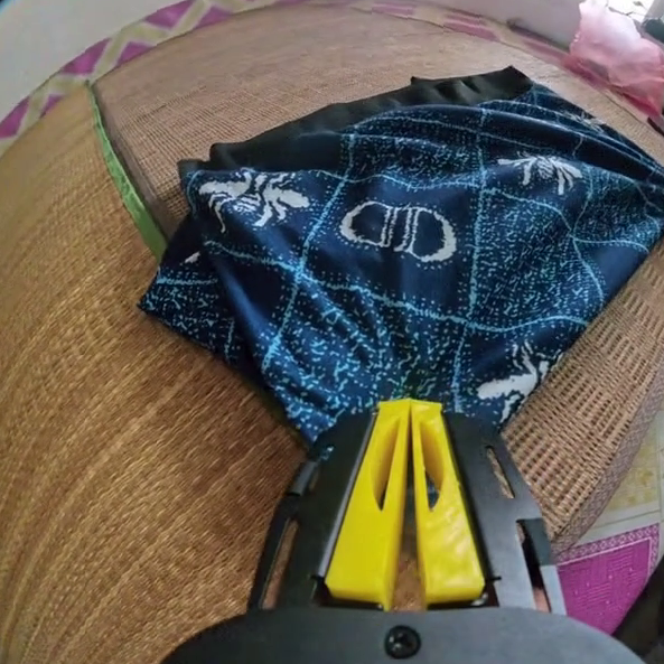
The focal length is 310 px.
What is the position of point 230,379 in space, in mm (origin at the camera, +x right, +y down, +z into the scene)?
(-87, 36, 263)

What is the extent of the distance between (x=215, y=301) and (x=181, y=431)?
0.11 metres

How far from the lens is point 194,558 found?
198mm

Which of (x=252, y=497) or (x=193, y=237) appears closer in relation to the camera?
(x=252, y=497)

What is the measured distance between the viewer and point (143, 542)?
0.21 m

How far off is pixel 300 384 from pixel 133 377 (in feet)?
0.56

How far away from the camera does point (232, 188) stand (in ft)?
1.03

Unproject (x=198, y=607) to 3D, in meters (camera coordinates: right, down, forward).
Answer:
(-0.122, 0.201, 0.179)

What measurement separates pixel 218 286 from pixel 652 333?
0.45 m

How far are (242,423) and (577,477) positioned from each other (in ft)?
0.91

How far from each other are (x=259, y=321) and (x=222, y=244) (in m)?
0.10

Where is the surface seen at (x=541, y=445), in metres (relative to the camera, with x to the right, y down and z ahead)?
(0.163, 0.085, 0.198)

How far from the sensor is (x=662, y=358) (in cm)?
21.1

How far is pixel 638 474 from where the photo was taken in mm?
169

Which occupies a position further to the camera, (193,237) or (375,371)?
(193,237)

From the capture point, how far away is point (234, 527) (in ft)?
0.68

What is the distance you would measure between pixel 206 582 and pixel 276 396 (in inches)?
6.29

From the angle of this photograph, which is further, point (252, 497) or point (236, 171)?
point (236, 171)

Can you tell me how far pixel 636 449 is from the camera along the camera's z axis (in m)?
0.18

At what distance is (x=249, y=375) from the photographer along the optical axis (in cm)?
25.4

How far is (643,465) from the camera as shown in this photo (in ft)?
0.56
